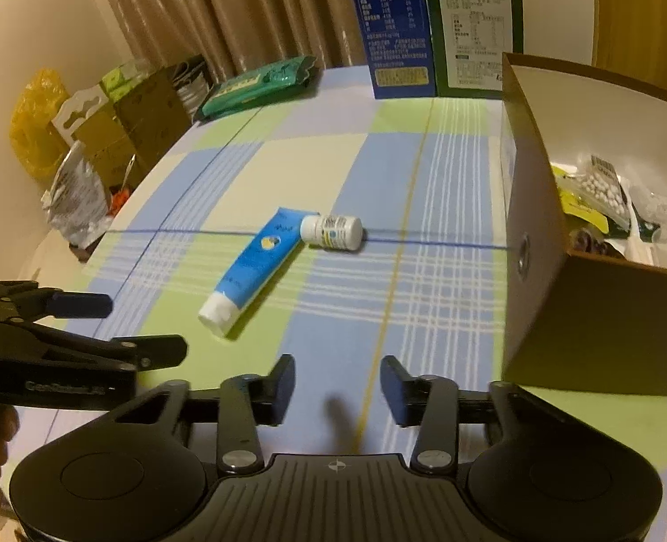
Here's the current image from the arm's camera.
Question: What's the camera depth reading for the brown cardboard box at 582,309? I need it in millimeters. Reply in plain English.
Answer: Close to 102 millimeters.

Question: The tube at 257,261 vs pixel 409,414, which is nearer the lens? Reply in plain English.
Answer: I'd say pixel 409,414.

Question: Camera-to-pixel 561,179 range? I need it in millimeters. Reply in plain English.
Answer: 225 millimeters.

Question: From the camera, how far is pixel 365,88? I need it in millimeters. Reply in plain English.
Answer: Around 474 millimeters.

